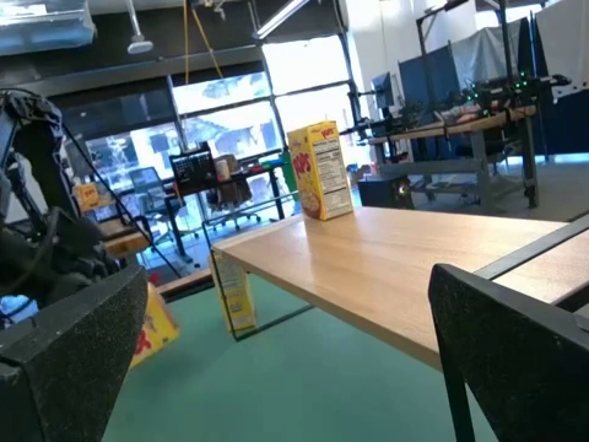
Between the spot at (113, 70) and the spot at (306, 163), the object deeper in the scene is the spot at (113, 70).
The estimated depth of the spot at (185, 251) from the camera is 4.79 m.
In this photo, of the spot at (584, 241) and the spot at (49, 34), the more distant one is the spot at (49, 34).
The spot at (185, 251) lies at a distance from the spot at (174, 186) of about 0.80 m.
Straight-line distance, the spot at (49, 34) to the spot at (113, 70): 0.73 m.
